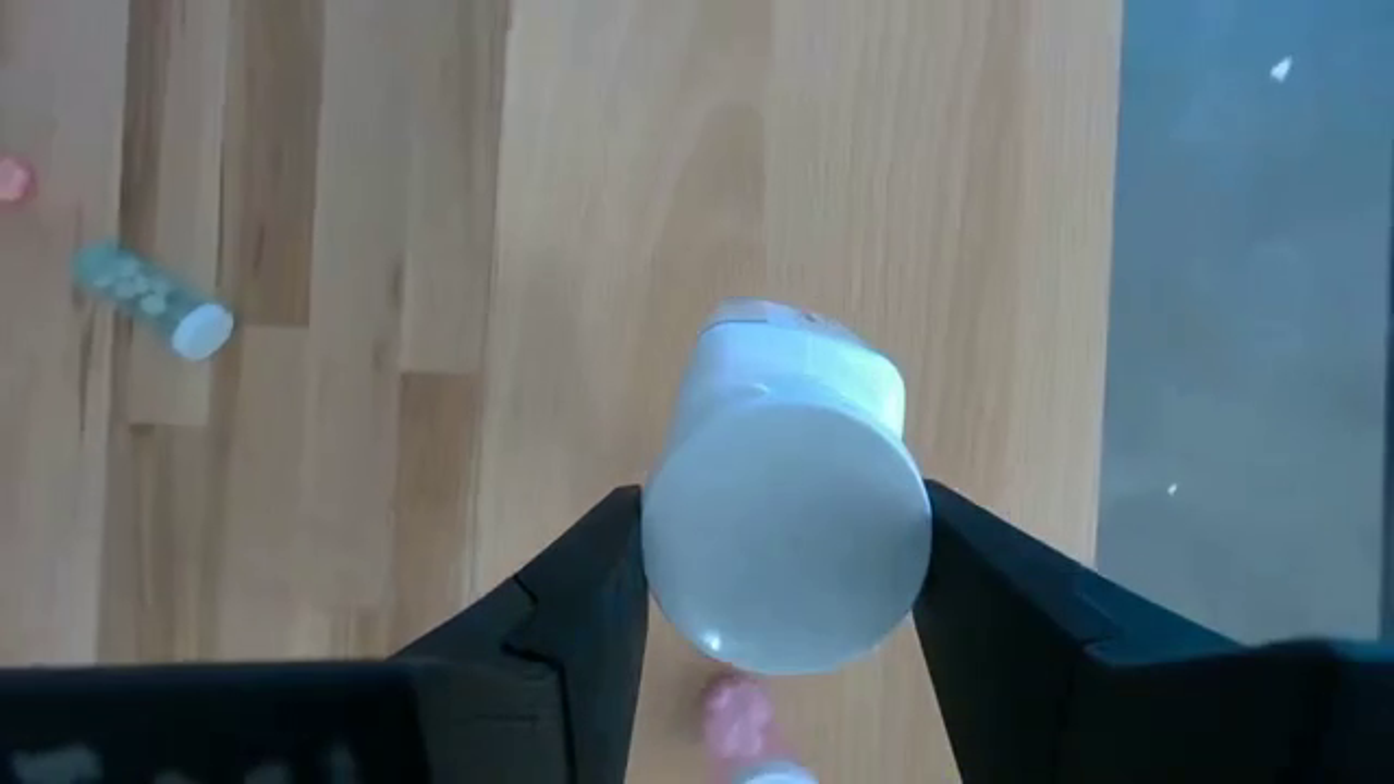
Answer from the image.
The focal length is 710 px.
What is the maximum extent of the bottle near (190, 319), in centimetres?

I'd put the bottle near (190, 319) at 7.9 cm.

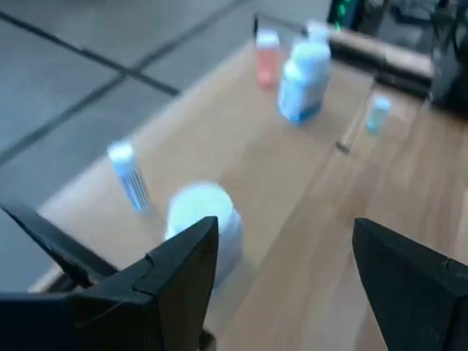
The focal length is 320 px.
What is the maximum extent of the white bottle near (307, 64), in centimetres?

I'd put the white bottle near (307, 64) at 9.1 cm.

